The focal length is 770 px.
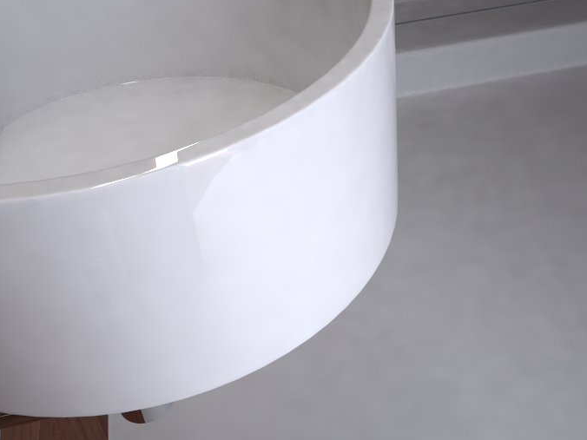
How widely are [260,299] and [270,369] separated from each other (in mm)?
965

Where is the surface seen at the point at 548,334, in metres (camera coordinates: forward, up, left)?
(1.38, -0.21, -0.47)

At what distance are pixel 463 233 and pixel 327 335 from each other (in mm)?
396

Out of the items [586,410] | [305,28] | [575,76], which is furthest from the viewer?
[575,76]

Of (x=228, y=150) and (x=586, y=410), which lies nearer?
(x=228, y=150)

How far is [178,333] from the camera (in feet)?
1.45

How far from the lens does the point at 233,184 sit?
1.31 ft

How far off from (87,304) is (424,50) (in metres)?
1.73

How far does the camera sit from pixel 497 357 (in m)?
1.36

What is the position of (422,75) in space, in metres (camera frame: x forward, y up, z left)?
(2.06, 0.39, -0.35)

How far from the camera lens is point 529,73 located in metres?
2.11

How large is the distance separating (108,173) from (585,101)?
1834mm

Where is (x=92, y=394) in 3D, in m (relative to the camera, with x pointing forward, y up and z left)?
(0.46, -0.10, 0.12)

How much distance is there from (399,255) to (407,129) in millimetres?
479

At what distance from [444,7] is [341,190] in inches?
70.7

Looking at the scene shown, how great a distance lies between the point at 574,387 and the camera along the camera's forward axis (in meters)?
1.29

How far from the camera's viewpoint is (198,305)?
44 centimetres

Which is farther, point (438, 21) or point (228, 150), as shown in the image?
point (438, 21)

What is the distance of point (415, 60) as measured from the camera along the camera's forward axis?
203cm

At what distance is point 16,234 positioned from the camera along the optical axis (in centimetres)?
38

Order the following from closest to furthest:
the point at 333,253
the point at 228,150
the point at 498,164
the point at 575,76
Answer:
the point at 228,150
the point at 333,253
the point at 498,164
the point at 575,76

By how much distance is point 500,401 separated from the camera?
128 cm

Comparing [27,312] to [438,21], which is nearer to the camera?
[27,312]
